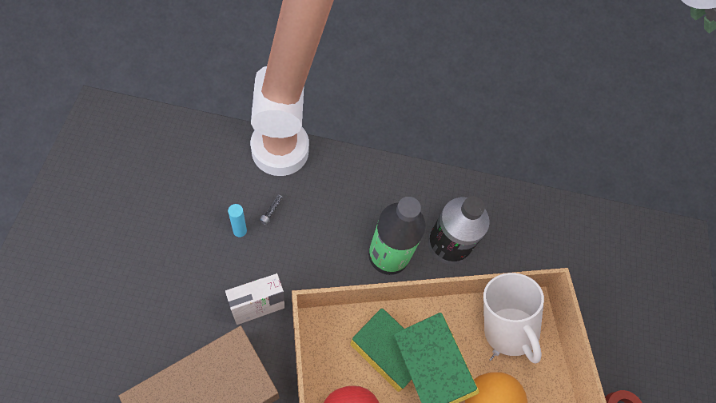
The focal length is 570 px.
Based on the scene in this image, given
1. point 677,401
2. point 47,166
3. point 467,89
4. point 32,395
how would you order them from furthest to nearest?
point 467,89, point 47,166, point 677,401, point 32,395

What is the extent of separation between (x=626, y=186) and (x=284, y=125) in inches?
55.64

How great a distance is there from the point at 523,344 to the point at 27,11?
1.924 m

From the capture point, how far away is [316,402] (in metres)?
0.788

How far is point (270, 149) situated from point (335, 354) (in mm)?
329

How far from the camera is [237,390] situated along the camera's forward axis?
0.732m

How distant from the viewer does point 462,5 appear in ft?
6.937

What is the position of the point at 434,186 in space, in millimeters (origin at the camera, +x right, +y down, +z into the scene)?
(127, -25, 956)

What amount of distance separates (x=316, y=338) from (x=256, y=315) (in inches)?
3.63

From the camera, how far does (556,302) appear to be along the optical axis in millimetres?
864

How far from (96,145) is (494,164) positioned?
1247mm

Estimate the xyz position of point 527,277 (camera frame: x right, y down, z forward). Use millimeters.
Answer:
(235, 106, 795)

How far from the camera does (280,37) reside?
2.238ft

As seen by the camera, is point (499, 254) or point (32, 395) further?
point (499, 254)

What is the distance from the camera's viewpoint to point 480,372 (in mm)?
828

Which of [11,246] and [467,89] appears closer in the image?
[11,246]

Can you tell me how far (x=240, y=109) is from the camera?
5.990 feet

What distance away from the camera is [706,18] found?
2.134ft

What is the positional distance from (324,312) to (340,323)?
1.13 inches

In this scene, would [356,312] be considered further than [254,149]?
No

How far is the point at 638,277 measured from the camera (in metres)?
0.921

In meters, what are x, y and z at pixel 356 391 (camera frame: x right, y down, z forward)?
(-0.003, 0.243, 0.733)

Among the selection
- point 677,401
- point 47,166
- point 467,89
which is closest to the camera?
point 677,401
